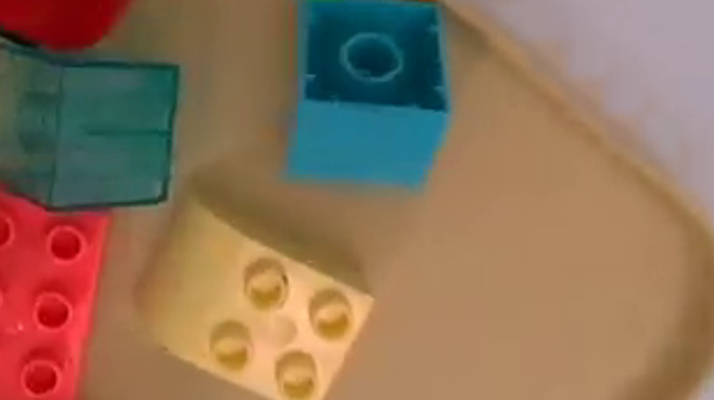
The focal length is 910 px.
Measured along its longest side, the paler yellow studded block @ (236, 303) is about 0.050 m.
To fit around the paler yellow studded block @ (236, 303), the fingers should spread 0.033 m.
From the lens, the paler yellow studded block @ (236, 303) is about 0.204 m away.
